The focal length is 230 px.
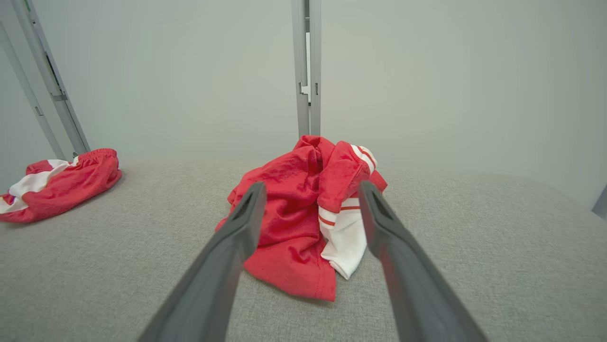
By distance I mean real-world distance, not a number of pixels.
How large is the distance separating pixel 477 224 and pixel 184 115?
92.8 centimetres

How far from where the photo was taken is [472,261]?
0.257 m

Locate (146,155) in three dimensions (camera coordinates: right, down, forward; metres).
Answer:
(-0.673, -0.064, 0.991)

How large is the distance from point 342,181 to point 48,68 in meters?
1.316

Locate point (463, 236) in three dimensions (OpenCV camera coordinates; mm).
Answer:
(199, 83, 290)

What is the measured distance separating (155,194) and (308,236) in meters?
0.295

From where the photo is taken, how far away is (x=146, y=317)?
21.7 centimetres

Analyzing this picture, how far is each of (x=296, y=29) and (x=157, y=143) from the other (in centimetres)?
71.3

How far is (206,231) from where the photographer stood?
0.309 metres

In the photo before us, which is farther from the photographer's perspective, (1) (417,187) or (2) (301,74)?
(2) (301,74)

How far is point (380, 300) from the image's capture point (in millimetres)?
220

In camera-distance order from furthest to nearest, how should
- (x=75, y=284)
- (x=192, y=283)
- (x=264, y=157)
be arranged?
1. (x=264, y=157)
2. (x=75, y=284)
3. (x=192, y=283)

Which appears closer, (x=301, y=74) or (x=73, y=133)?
(x=301, y=74)

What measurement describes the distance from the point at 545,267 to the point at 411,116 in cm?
54.1

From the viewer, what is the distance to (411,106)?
69.8 centimetres

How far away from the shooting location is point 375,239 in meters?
0.085

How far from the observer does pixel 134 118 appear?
92.6cm

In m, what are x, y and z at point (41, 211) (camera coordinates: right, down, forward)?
(-0.409, 0.065, 0.344)

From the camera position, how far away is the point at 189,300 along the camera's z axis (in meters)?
0.058

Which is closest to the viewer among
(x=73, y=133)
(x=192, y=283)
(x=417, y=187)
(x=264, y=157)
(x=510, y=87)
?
(x=192, y=283)

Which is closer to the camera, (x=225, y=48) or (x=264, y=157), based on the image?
(x=225, y=48)

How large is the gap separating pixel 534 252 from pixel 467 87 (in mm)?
539

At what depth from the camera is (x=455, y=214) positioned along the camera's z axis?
0.329 meters
